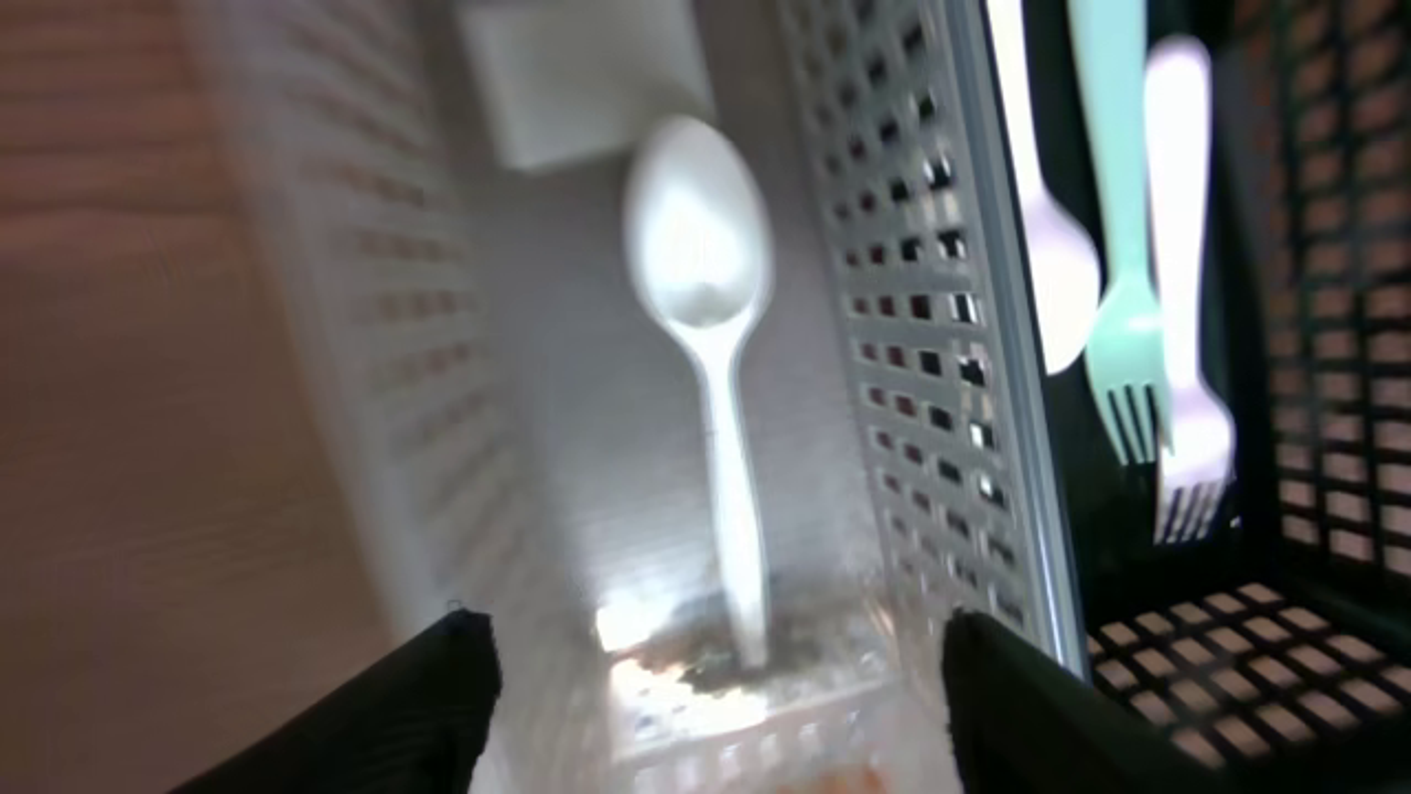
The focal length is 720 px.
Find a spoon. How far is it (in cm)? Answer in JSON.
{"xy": [697, 223], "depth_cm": 20.0}
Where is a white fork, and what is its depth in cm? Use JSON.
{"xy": [1198, 455], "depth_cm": 22.9}
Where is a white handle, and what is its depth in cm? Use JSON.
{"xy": [1178, 67], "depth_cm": 20.8}
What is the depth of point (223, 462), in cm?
21.0
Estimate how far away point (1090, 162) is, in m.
0.215
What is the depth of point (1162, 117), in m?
0.210
